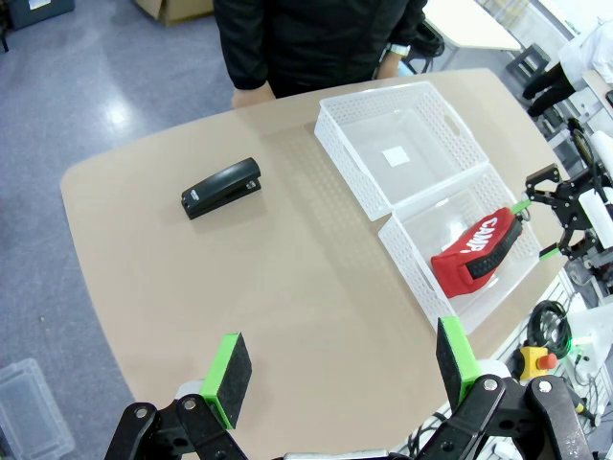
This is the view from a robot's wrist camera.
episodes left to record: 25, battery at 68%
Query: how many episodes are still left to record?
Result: 25 episodes
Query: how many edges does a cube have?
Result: 12 edges
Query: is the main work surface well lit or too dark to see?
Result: well lit
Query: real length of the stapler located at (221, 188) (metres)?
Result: 0.119m.
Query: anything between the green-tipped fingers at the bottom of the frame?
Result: no, nothing
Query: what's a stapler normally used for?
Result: It fastens sheets of paper together with metal staples.
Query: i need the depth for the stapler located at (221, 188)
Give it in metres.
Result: 0.461m.
